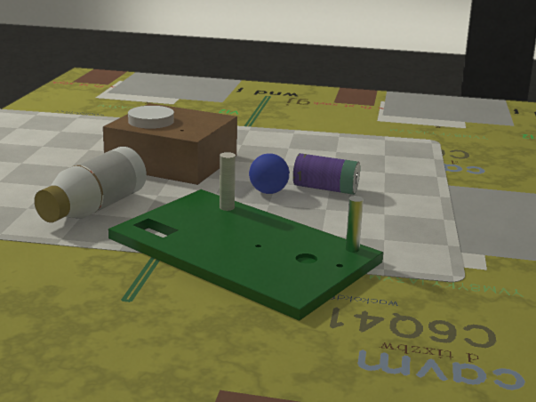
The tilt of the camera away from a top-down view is 67°.
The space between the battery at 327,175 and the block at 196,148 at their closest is 0.088 metres.
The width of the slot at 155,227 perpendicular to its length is 0.019 metres.
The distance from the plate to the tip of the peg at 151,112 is 0.010 metres.
